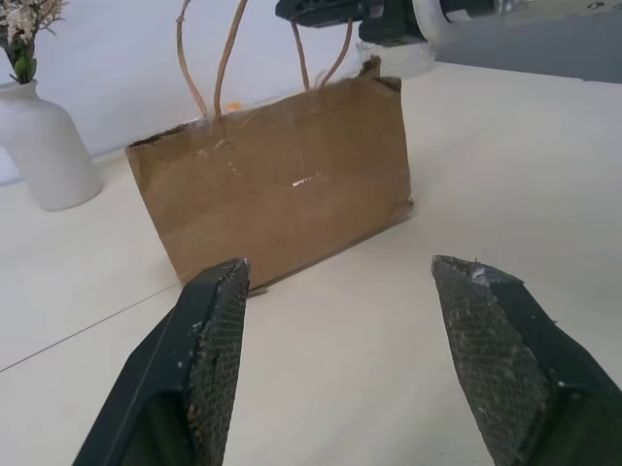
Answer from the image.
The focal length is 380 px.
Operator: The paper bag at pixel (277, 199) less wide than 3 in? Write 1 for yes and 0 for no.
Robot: 0
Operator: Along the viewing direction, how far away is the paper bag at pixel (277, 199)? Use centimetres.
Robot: 28.5 cm
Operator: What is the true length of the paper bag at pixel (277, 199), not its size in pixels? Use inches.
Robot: 7.8 in
